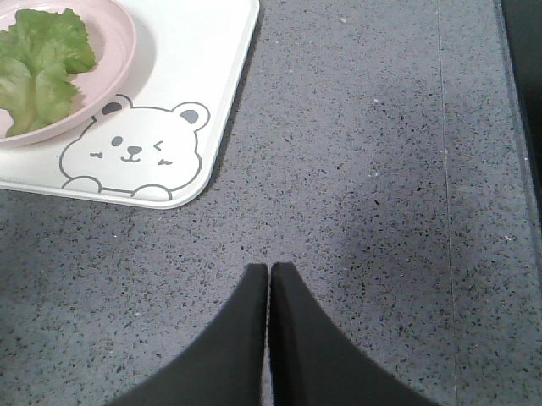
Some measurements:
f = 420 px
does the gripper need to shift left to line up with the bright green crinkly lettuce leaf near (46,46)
Yes
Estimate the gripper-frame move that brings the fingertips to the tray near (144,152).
Left: 9.9 centimeters, then down: 2.2 centimeters, then forward: 22.6 centimeters
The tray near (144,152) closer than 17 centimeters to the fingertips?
No
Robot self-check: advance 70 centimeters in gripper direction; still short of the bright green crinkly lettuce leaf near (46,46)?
No
